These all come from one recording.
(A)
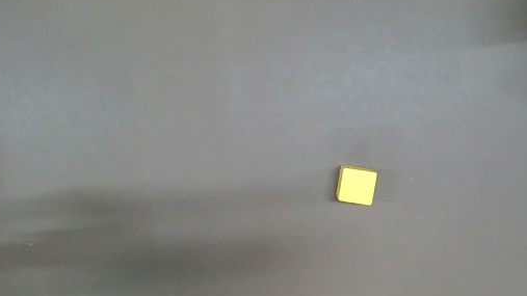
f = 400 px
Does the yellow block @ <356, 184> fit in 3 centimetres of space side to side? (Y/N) N.
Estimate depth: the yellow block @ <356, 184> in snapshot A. 59.0 centimetres.
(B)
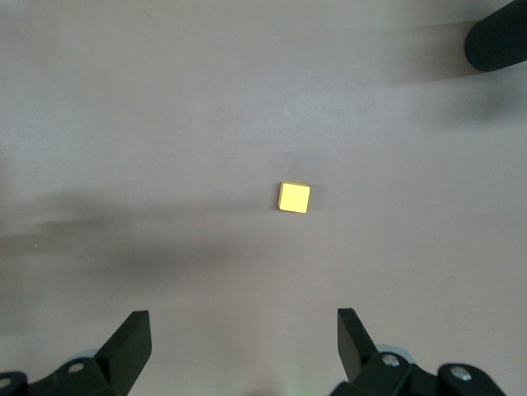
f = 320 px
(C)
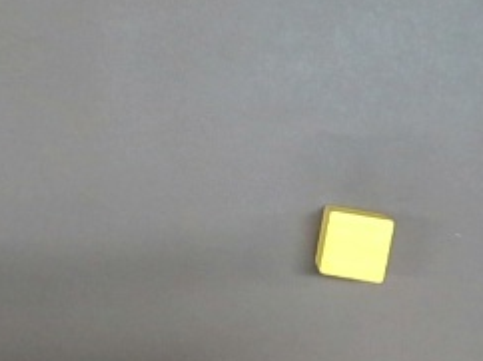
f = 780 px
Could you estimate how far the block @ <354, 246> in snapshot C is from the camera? 59.2 centimetres.
